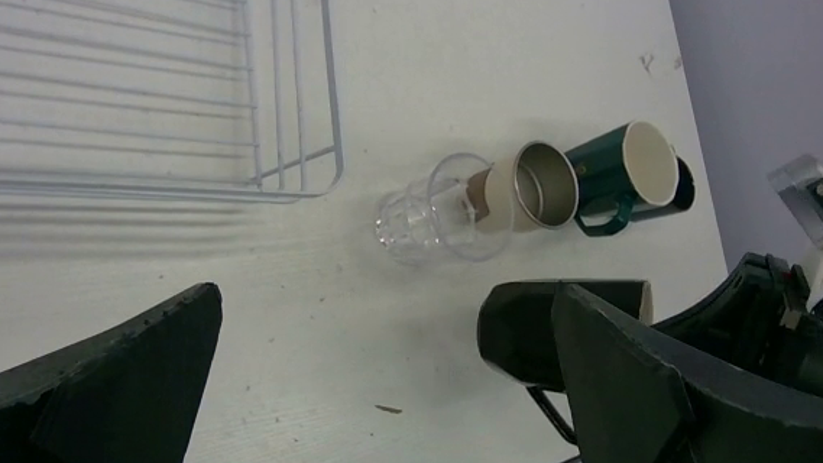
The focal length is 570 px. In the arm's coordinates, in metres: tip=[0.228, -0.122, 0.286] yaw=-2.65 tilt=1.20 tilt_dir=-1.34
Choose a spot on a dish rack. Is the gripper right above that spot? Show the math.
Dish rack: at (138, 44)
Where the gripper would land: (168, 362)
Error right in the picture ≈ -0.045 m
Error up in the picture ≈ 0.218 m
Picture right, in the arm's axes = (cos(yaw), sin(yaw)) = (cos(-2.65), sin(-2.65)) = (-0.882, -0.472)
Picture up, in the arm's axes = (-sin(yaw), cos(yaw)) = (0.472, -0.882)
Move = error right × picture right + error up × picture up = -0.045 × (-0.882, -0.472) + 0.218 × (0.472, -0.882) = (0.143, -0.171) m
New position = tip + move = (0.228, -0.122) + (0.143, -0.171) = (0.371, -0.293) m
Distance to move = √(0.143² + (-0.171)²) = 0.223 m
Lined up (within 0.02 m)? 0.223 ≥ 0.02, so no
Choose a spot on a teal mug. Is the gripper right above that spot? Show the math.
Teal mug: at (627, 170)
Where the gripper would land: (168, 362)
Error right in the picture ≈ 0.346 m
Error up in the picture ≈ 0.171 m
Picture right, in the arm's axes = (cos(yaw), sin(yaw)) = (cos(-2.65), sin(-2.65)) = (-0.882, -0.472)
Picture up, in the arm's axes = (-sin(yaw), cos(yaw)) = (0.472, -0.882)
Move = error right × picture right + error up × picture up = 0.346 × (-0.882, -0.472) + 0.171 × (0.472, -0.882) = (-0.224, -0.314) m
New position = tip + move = (0.228, -0.122) + (-0.224, -0.314) = (0.004, -0.436) m
Distance to move = √((-0.224)² + (-0.314)²) = 0.386 m
Lined up (within 0.02 m)? 0.386 ≥ 0.02, so no
